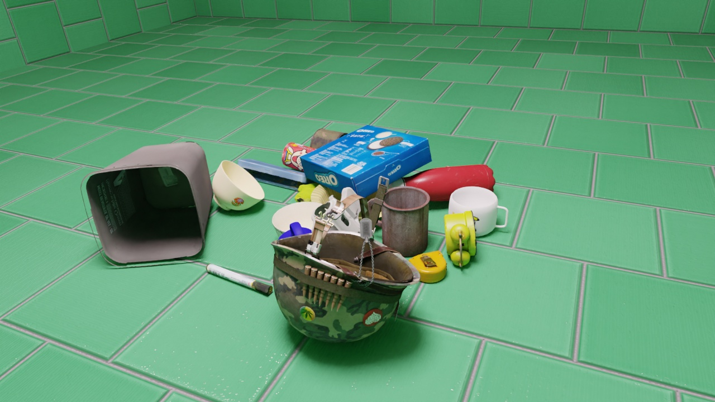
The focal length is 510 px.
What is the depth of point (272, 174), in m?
1.225
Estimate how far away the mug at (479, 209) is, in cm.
100.8
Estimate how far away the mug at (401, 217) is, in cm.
96.5
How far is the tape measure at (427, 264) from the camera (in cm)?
89.6
